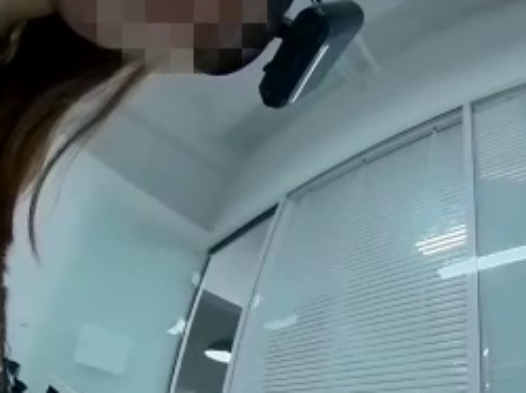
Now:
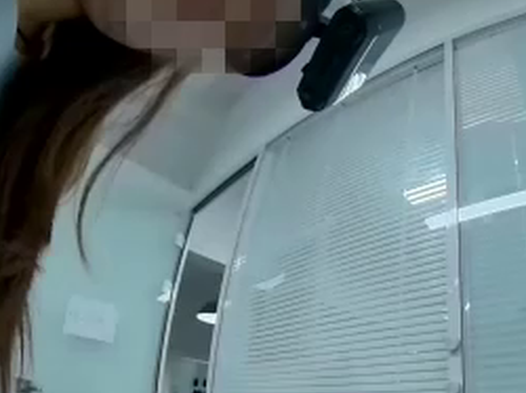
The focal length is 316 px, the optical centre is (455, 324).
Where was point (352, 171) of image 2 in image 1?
[371, 223]
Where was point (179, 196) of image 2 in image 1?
[197, 235]
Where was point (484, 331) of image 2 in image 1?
[504, 388]
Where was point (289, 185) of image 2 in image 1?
[307, 233]
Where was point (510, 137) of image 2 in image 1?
out of view
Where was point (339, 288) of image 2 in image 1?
[357, 340]
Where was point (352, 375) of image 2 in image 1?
out of view
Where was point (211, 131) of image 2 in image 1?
[231, 173]
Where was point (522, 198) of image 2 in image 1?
out of view
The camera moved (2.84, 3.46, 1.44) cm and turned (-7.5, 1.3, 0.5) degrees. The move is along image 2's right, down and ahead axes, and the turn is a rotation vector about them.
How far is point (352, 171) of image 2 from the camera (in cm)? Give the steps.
Match in image 1: (371, 223)
Lens distortion: too large to triangulate
Depth by eye ≈ 102.6 cm
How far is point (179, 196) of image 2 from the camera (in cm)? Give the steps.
Match in image 1: (197, 235)
Lens distortion: too large to triangulate
Depth by eye ≈ 169.0 cm
